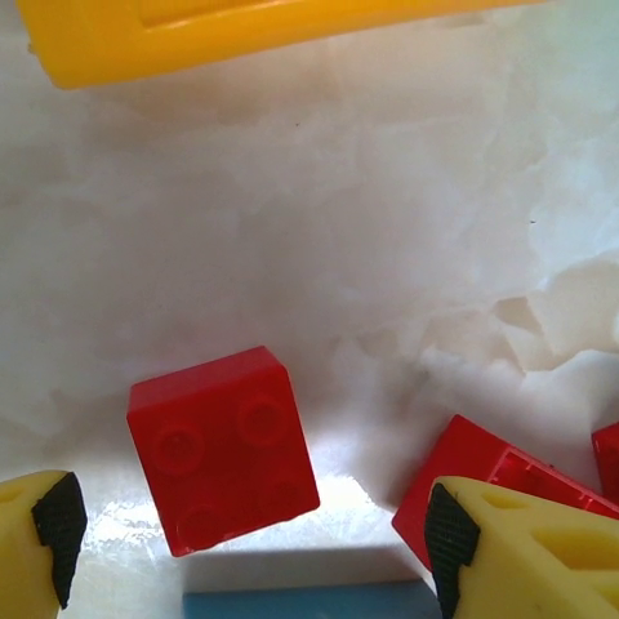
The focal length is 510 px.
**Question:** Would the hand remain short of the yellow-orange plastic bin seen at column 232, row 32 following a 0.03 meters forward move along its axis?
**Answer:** No.

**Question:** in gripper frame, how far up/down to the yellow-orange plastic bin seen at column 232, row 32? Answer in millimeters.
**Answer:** Shift 76 millimeters up.

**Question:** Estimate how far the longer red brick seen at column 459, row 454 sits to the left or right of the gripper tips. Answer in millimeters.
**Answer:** Maybe 47 millimeters to the right.

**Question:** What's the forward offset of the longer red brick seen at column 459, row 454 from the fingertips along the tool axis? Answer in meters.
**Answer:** Roughly 0.020 meters.

